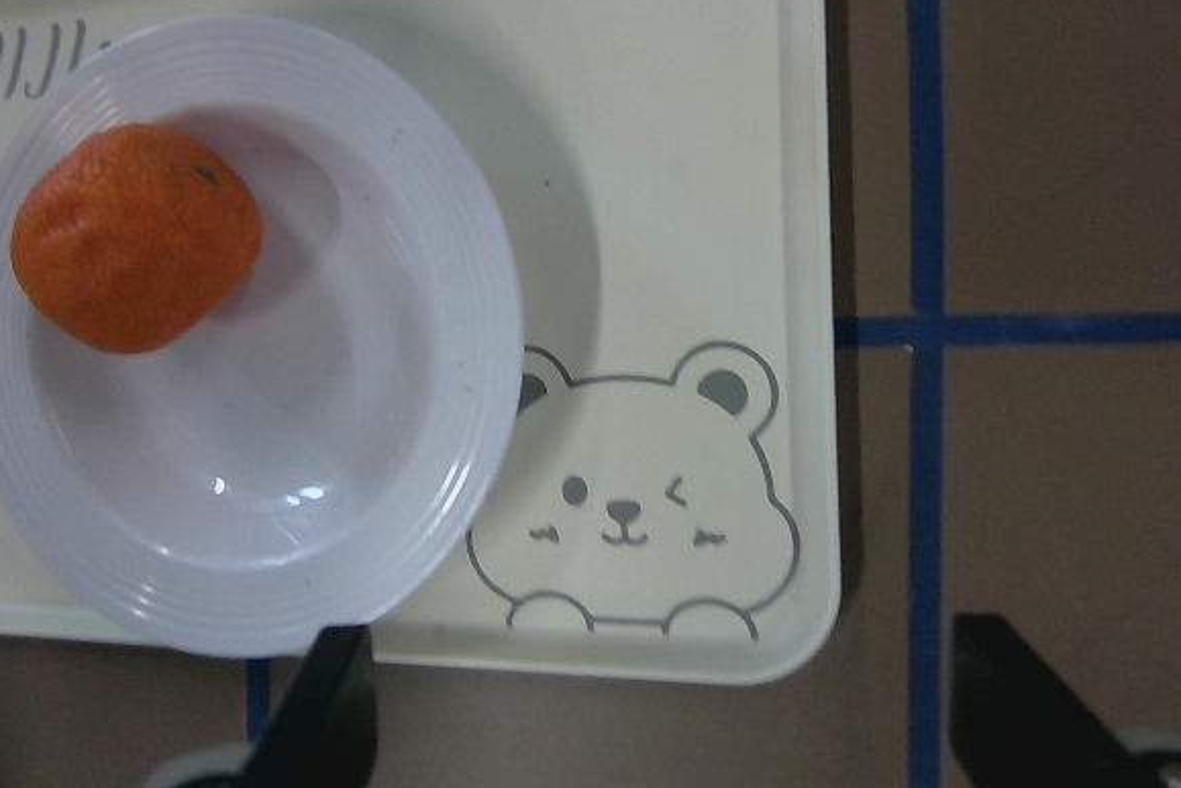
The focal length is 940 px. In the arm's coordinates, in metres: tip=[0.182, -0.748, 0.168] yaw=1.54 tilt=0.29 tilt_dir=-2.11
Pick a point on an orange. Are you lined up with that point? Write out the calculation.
Orange: at (139, 231)
Going straight down, the gripper lands at: (744, 493)
Offset right in the picture ≈ -0.185 m
Offset up in the picture ≈ 0.089 m
Picture right, in the arm's axes = (cos(yaw), sin(yaw)) = (cos(1.54), sin(1.54)) = (0.031, 1.000)
Picture up, in the arm's axes = (-sin(yaw), cos(yaw)) = (-1.000, 0.031)
Move = offset right · picture right + offset up · picture up = -0.185 · (0.031, 1.000) + 0.089 · (-1.000, 0.031) = (-0.095, -0.182) m
New position = tip + move = (0.182, -0.748) + (-0.095, -0.182) = (0.087, -0.930) m
Distance to move = √((-0.095)² + (-0.182)²) = 0.205 m
Lined up (within 0.02 m)? 0.205 ≥ 0.02, so no
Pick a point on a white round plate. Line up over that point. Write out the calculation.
White round plate: at (247, 486)
Going straight down, the gripper lands at: (744, 493)
Offset right in the picture ≈ -0.189 m
Offset up in the picture ≈ -0.002 m
Picture right, in the arm's axes = (cos(yaw), sin(yaw)) = (cos(1.54), sin(1.54)) = (0.031, 1.000)
Picture up, in the arm's axes = (-sin(yaw), cos(yaw)) = (-1.000, 0.031)
Move = offset right · picture right + offset up · picture up = -0.189 · (0.031, 1.000) + (-0.002) · (-1.000, 0.031) = (-0.004, -0.189) m
New position = tip + move = (0.182, -0.748) + (-0.004, -0.189) = (0.178, -0.937) m
Distance to move = √((-0.004)² + (-0.189)²) = 0.189 m
Already lined up (within 0.02 m)? 0.189 ≥ 0.02, so no
